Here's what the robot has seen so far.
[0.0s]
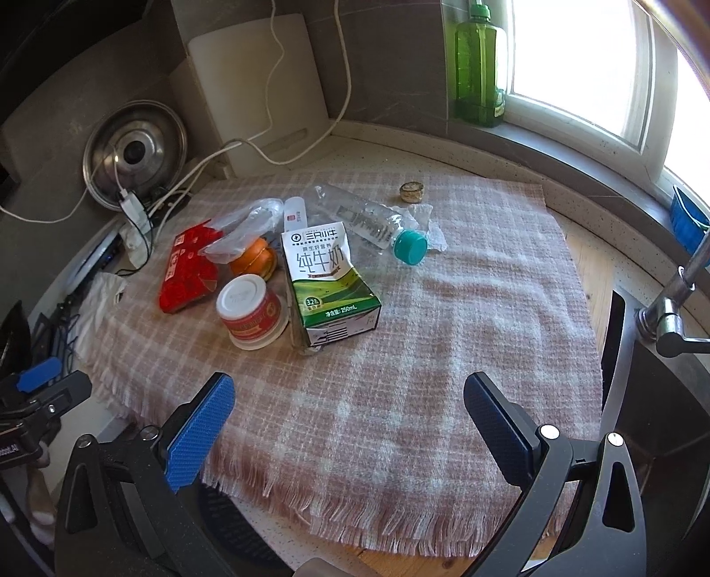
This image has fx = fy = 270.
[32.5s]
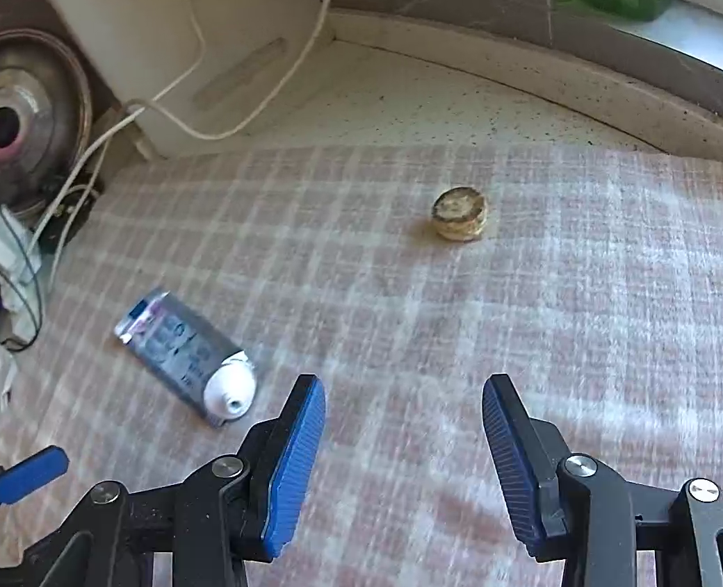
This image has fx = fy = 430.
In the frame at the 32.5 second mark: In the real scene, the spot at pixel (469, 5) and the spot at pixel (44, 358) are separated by 551 millimetres, point to point.
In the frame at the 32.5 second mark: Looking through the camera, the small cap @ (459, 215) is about 254 millimetres away.
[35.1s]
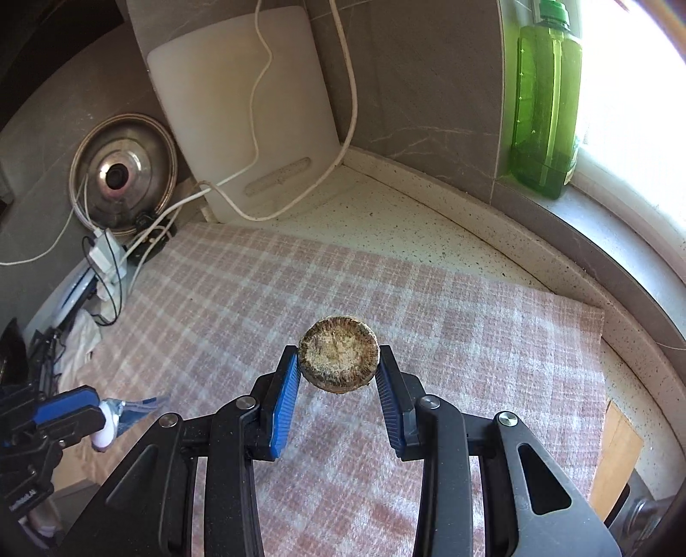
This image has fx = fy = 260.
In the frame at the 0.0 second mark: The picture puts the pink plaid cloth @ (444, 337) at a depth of 222 millimetres.
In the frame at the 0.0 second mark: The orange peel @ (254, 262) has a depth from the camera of 289 millimetres.
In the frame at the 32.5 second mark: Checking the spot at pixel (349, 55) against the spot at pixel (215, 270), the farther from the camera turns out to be the spot at pixel (349, 55).
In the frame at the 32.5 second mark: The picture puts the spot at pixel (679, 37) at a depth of 204 millimetres.
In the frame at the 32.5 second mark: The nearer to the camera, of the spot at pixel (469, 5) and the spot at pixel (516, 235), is the spot at pixel (516, 235).
